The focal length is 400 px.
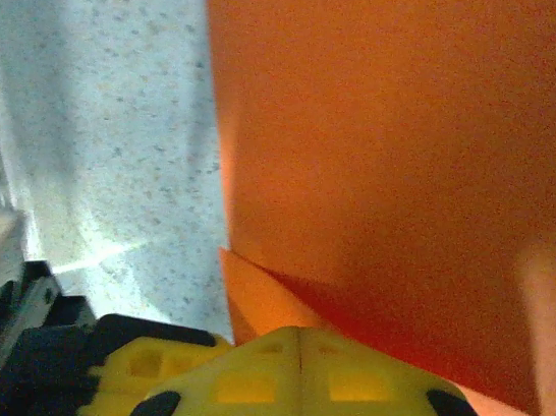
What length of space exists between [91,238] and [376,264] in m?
0.213

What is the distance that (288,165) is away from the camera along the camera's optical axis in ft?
0.346

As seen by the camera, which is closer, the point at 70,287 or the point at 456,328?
the point at 456,328

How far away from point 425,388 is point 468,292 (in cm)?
2.4

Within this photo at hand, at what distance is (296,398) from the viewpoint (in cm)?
6.2

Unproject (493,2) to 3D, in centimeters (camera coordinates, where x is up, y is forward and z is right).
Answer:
(3.3, 6.0, 3.4)

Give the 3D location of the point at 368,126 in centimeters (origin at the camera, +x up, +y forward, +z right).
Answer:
(1.7, 8.4, 1.9)

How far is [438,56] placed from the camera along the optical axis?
0.069 metres

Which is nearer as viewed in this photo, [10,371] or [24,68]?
[10,371]

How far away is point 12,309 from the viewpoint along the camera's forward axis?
0.136 metres

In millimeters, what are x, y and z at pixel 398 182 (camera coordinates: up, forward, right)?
(5, 82, 25)

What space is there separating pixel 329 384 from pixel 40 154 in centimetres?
29.0

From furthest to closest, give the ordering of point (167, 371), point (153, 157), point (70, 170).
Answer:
point (70, 170)
point (153, 157)
point (167, 371)

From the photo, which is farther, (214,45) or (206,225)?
(206,225)

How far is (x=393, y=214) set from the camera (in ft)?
0.280

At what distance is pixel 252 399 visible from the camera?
74 mm

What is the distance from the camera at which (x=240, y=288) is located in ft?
0.459

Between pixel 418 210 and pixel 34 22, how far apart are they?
238 millimetres

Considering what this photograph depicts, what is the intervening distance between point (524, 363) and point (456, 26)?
6.3 cm

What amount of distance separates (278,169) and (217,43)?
4.1 centimetres

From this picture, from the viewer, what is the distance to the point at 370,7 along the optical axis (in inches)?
2.99

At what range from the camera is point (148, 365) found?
12.9 cm

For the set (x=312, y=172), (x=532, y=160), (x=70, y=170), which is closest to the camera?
(x=532, y=160)
